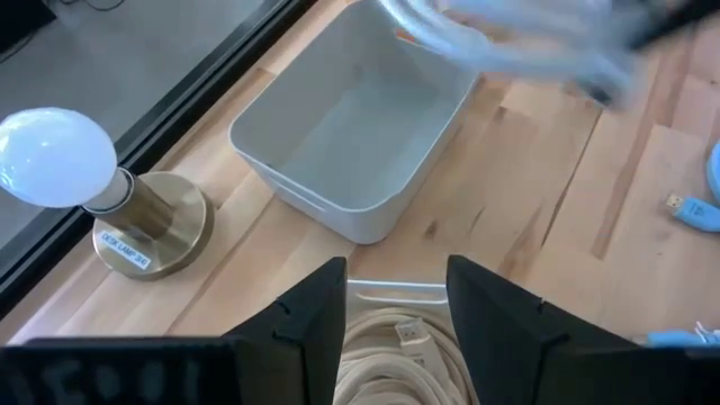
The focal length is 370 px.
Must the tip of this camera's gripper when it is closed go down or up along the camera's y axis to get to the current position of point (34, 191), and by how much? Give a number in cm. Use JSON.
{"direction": "up", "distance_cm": 2.7}

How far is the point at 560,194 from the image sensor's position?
318mm

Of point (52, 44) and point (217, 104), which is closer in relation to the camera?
point (217, 104)

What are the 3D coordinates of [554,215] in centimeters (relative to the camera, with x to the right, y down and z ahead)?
(16.3, 0.8, 31.0)

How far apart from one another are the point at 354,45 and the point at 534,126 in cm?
19.0

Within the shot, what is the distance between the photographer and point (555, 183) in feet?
1.06

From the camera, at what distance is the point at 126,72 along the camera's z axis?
1.82 metres

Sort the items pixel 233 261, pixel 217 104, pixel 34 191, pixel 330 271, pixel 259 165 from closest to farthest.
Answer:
pixel 330 271 < pixel 34 191 < pixel 259 165 < pixel 233 261 < pixel 217 104

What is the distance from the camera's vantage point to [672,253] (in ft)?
0.94

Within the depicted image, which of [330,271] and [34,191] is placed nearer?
[330,271]

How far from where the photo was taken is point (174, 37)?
191.8 centimetres

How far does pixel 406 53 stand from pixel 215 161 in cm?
22.1

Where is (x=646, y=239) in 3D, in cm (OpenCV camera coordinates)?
(23.0, 2.7, 29.3)

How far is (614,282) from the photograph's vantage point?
0.919 ft

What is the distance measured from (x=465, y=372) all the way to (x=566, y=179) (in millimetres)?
207

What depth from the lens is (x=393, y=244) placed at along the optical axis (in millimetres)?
314

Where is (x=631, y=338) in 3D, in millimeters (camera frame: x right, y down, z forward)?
(195, 96, 261)

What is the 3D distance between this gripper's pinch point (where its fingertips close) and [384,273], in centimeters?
19.8

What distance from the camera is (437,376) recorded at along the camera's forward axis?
201mm

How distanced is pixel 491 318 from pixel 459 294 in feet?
0.06

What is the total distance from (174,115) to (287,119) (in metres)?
0.16

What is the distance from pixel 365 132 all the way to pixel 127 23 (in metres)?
2.31

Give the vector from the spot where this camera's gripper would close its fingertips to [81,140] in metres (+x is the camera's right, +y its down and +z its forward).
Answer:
(-0.172, -0.057, 0.098)

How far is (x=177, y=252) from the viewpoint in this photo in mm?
312

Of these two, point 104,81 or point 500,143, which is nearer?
point 500,143

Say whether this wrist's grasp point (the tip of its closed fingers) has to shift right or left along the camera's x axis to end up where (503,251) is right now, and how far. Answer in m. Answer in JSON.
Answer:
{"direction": "right", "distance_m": 0.106}

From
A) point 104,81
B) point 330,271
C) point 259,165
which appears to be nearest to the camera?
point 330,271
